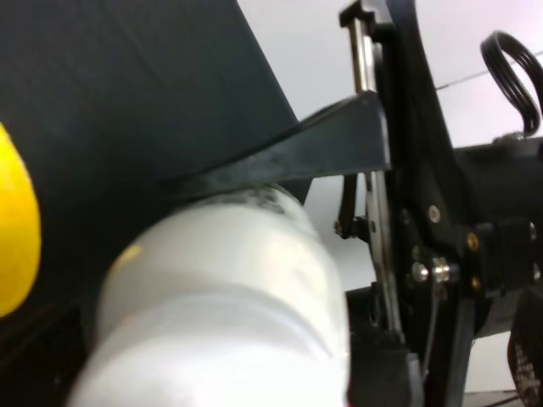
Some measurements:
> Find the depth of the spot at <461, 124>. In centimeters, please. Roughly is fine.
60
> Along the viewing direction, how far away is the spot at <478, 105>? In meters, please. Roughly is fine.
0.58
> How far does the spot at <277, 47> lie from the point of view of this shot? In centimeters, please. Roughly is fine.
60
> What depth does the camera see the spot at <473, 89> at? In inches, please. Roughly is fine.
23
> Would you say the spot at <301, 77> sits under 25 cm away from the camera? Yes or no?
No
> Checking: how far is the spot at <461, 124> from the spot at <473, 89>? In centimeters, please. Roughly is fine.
4
